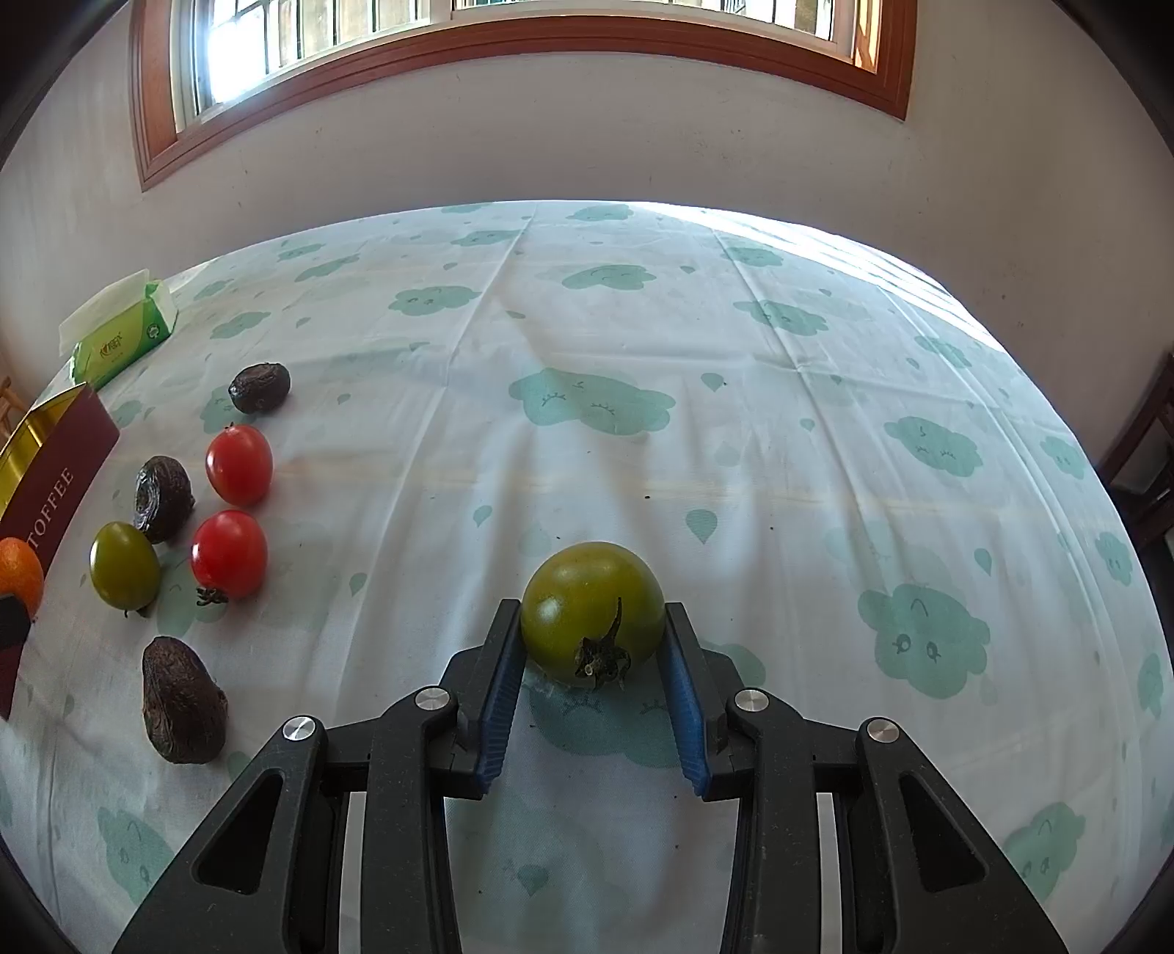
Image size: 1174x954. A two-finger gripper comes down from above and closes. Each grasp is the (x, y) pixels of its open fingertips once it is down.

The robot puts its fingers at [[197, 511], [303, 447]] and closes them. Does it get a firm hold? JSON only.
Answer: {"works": true}

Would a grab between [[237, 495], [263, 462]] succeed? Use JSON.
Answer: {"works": false, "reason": "too_narrow"}

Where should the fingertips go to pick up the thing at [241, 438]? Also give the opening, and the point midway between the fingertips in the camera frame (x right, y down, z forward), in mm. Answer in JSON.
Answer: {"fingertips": [[205, 517], [294, 440]], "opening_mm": 55, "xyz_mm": [-146, -8, 154]}

